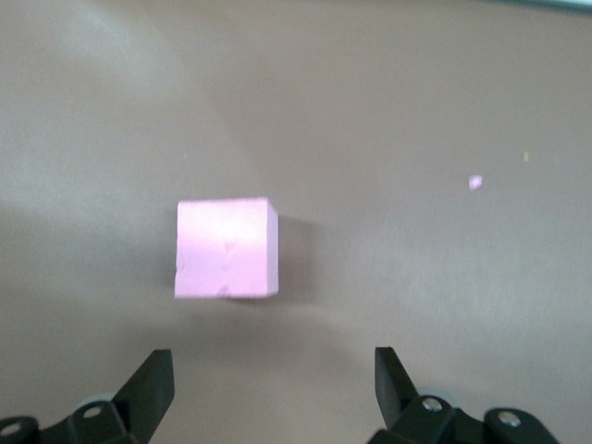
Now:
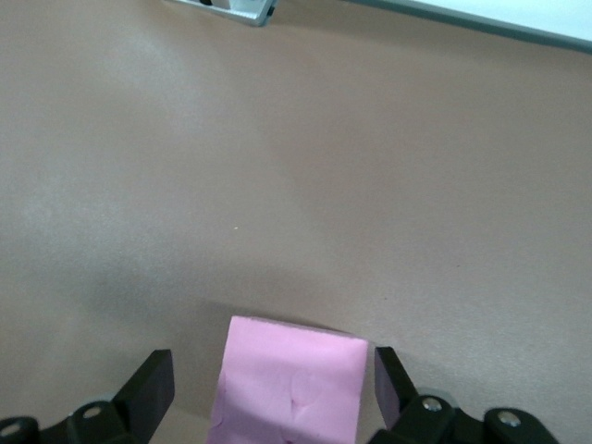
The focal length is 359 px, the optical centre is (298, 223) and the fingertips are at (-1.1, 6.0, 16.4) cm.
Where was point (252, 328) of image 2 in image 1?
[191, 208]
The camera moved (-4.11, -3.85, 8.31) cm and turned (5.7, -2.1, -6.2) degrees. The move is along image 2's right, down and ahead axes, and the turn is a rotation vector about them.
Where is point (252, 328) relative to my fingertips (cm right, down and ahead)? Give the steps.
In image 1: (191, 208)
Lens distortion: small
With the camera's turn undone = (191, 208) rotated by (-5.7, 2.1, 6.2) degrees = (206, 233)
Parallax in y = 233 - 328 = -95 px
Pixels from centre = 233 - 223 = 10 px
Depth = (focal length * move down - pixels from centre * move ahead) / parallax = (359 * (-3.85) - 10 * 8.31) / (-95) = (-1382.15 - 83.1) / (-95) = -1465.25 / (-95) = 15.4 cm
Right of the camera = (x - centre x) * depth / focal length = (252 - 298) * 15.4 / 359 = -2.0 cm
Down from the camera = (y - centre y) * depth / focal length = (328 - 223) * 15.4 / 359 = 4.5 cm
From the fingertips = (right, down, depth) - fingertips = (-2.0, 4.5, 15.4) - (-1.1, 6.0, 16.4) = (-0.9, -1.5, -1.0) cm
Between the fingers? maybe
